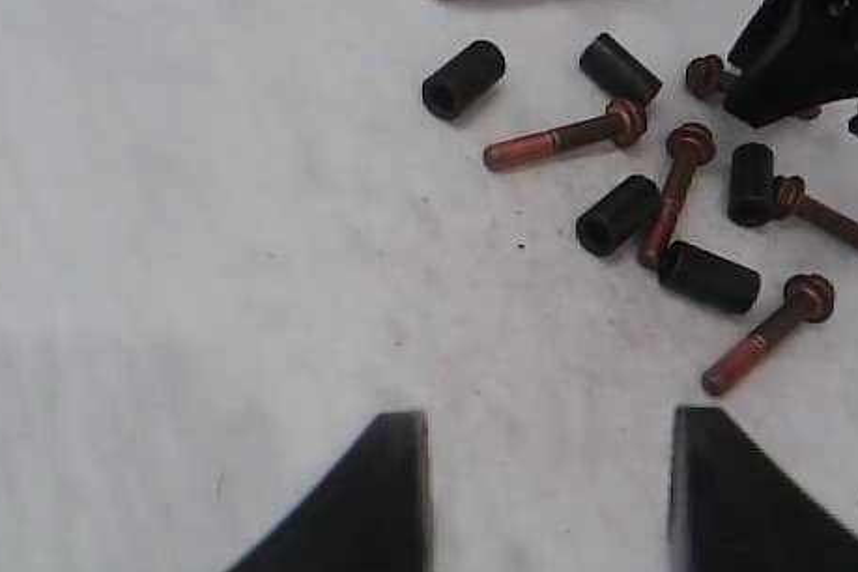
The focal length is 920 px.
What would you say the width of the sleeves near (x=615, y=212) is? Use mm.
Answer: 18 mm.
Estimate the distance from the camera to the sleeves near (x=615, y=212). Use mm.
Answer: 325 mm.
